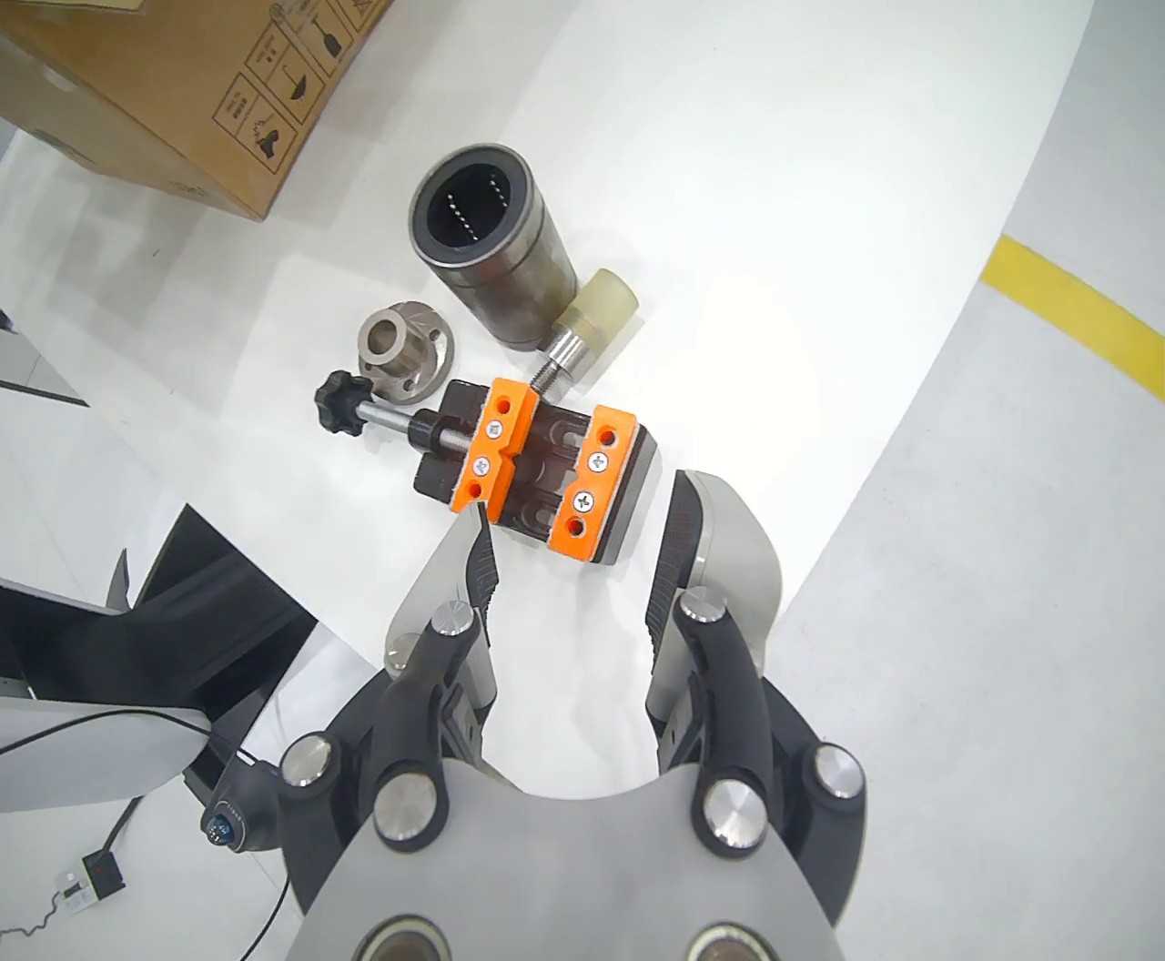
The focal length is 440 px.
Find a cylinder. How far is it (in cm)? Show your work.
Position in the image: (479, 218)
Endpoints: (433, 167), (564, 309)
Size in the image = sqrt((564 - 433)^2 + (309 - 167)^2) = 193 px
True size: about 7.6 cm
Depth = focal length * true size / size in the image = 440 * 7.6 / 193 = 17.3 cm
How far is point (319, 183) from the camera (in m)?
0.28
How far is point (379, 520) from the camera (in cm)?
23.6
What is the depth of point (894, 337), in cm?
18.6
